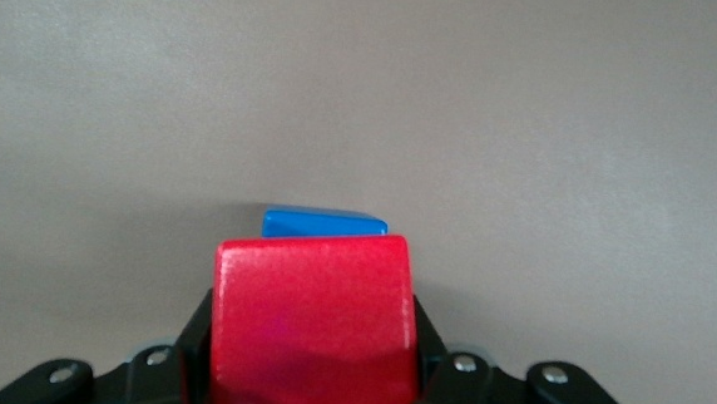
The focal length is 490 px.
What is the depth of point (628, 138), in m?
0.264
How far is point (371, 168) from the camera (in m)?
0.241
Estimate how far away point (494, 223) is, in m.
0.249
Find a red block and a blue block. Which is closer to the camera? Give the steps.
Red block: pixel (315, 340), depth ≈ 12.7 cm
Blue block: pixel (285, 221), depth ≈ 18.8 cm
Comparison: 12.7 < 18.8
Closer: red block
